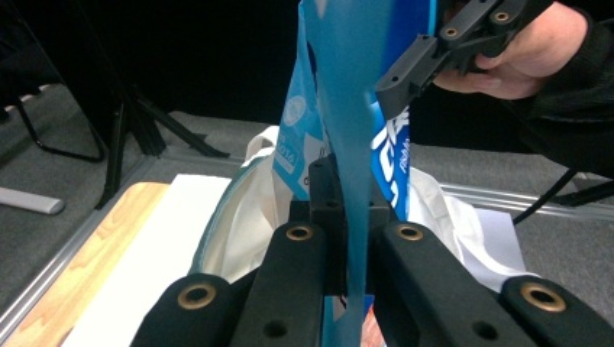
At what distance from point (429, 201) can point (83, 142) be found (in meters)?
1.787

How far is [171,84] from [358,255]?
5.089ft

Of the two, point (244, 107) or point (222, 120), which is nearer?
point (244, 107)

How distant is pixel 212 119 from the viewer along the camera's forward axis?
5.290ft

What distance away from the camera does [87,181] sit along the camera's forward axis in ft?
4.586

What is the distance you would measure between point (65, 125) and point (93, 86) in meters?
0.692

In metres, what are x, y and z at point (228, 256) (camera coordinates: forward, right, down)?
(0.336, -0.085, 0.089)

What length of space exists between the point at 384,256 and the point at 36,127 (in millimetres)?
2225

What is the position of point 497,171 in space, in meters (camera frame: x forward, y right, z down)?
(1.324, 0.805, -0.011)

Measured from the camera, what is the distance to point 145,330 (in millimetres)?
48

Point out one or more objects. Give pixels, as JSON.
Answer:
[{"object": "open tote bag", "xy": [230, 223]}, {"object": "snack bag", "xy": [348, 87]}]

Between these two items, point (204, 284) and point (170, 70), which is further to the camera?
point (170, 70)

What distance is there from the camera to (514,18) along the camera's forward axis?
0.150 metres

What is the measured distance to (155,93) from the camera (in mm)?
1433

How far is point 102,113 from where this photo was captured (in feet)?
4.211

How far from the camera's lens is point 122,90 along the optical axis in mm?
1241

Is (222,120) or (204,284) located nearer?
(204,284)

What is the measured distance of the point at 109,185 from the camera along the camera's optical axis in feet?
4.303
